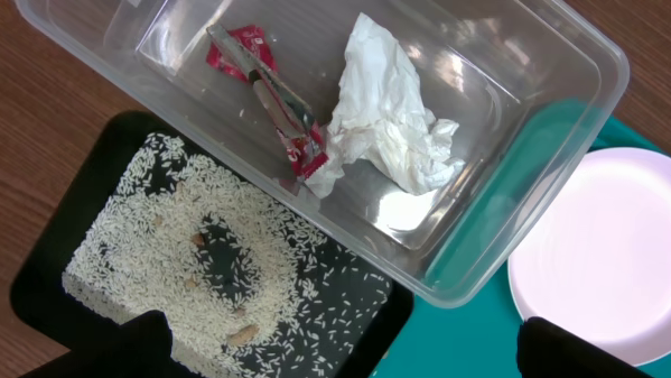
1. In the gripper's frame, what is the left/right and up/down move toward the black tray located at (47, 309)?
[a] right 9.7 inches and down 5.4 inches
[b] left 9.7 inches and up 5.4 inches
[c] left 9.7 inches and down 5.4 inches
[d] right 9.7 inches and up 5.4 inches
c
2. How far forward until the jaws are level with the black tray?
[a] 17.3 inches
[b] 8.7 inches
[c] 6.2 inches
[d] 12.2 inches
c
